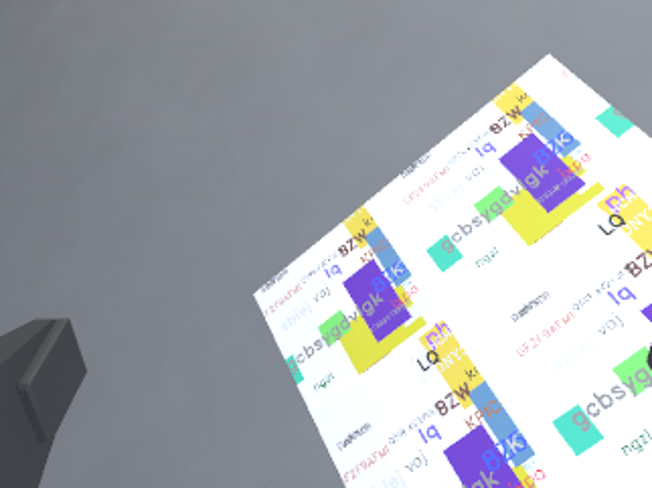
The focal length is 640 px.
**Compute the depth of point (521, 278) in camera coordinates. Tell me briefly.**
Approximately 11.7 inches.

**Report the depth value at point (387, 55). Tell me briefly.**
Its depth is about 15.5 inches.

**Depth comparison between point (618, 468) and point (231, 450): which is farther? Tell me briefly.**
The farther one is point (231, 450).

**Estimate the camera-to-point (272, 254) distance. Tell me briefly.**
Depth: 14.9 inches.

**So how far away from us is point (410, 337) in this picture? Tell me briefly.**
About 12.3 inches.

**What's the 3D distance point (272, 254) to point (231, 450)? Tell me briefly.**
Best guess: 4.4 inches.

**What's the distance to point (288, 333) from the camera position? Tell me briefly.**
Roughly 13.8 inches from the viewpoint.

